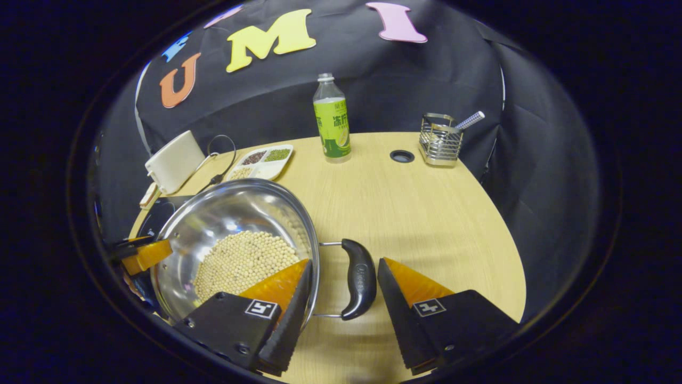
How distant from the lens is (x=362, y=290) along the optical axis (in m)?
0.116

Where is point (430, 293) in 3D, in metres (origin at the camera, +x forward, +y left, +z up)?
(0.080, -0.056, -0.068)

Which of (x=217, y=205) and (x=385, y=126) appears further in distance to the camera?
(x=385, y=126)

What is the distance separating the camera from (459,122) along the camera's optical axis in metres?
0.485

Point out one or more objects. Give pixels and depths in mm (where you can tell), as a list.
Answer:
- green bottle (331, 120): 293 mm
- wire utensil holder (439, 140)
- beans (242, 261): 193 mm

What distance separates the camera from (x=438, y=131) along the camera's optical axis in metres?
0.269

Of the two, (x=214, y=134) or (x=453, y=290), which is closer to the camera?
(x=453, y=290)

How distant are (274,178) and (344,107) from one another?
0.216 meters

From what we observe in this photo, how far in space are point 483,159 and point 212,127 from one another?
121.3cm

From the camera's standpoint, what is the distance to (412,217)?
0.758 ft

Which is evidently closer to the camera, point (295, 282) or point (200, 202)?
point (295, 282)

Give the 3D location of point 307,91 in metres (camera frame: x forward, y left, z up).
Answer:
(0.470, 0.115, 0.400)

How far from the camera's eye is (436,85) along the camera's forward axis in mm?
403

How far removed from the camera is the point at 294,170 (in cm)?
36.2

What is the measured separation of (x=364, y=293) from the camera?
0.114m

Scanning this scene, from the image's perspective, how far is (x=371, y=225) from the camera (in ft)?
0.756

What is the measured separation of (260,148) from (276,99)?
0.707 feet

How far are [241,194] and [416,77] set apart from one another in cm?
62.4
